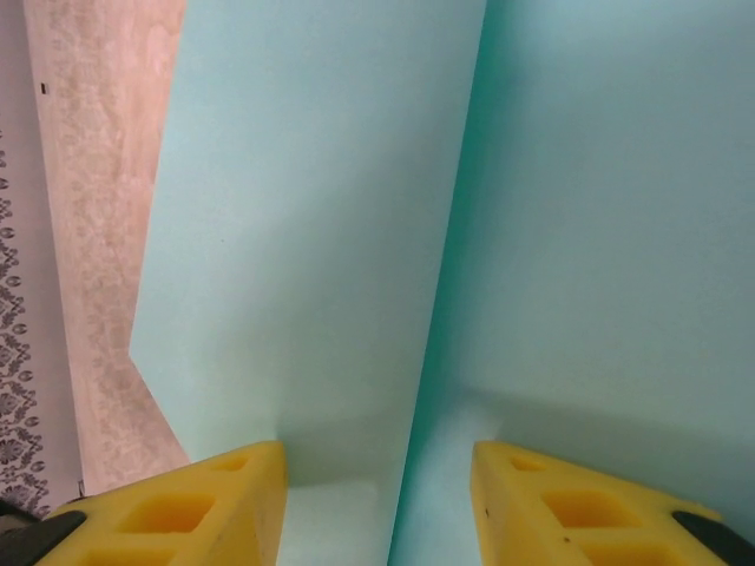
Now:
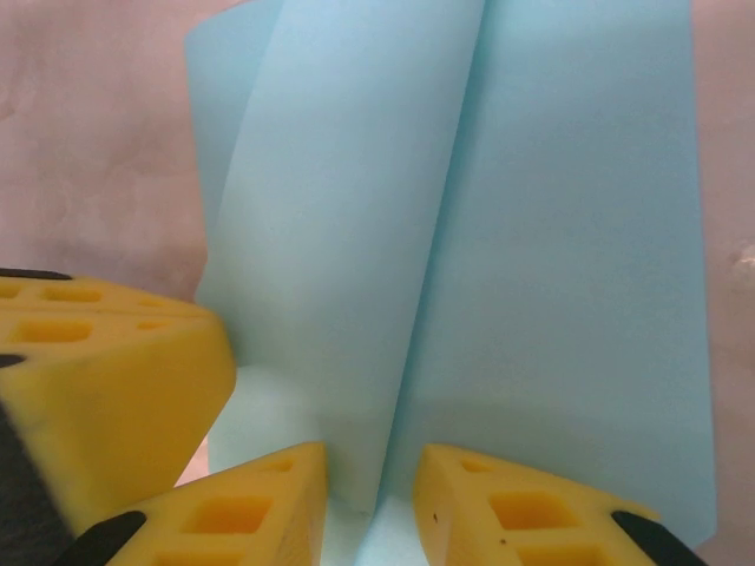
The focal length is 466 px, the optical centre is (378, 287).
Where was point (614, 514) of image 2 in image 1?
on the gripper
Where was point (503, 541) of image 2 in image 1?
on the gripper
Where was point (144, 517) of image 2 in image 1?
on the gripper
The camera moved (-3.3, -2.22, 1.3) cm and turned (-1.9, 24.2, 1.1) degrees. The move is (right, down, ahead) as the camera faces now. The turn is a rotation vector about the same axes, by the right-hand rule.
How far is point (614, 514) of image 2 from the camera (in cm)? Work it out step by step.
Same point in image 1: it moves with the camera, so can't triangulate
Depth ≈ 6.2 cm
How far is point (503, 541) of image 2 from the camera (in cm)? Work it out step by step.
Same point in image 1: it moves with the camera, so can't triangulate
Depth ≈ 5.6 cm
